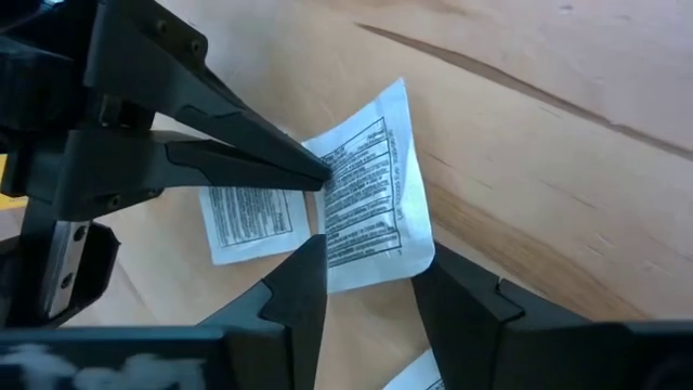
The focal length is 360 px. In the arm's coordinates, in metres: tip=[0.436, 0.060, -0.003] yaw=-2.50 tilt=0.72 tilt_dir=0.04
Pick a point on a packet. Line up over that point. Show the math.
Packet: pixel (363, 200)
Where the gripper would land: (378, 254)
Offset right in the image ~ -0.007 m
Offset up in the image ~ 0.016 m
Image right, in the arm's axes = (cos(yaw), sin(yaw)) = (cos(-2.50), sin(-2.50)) = (-0.801, -0.598)
Image up, in the arm's axes = (-sin(yaw), cos(yaw)) = (0.598, -0.801)
Move = offset right * image right + offset up * image up = -0.007 * (-0.801, -0.598) + 0.016 * (0.598, -0.801) = (0.015, -0.009) m
Goal = tip + move = (0.436, 0.060) + (0.015, -0.009) = (0.451, 0.051) m
Distance to move = sqrt(0.015**2 + (-0.009)**2) = 0.017 m
Lined up before moving (within 0.02 m)? 0.017 < 0.02, so yes
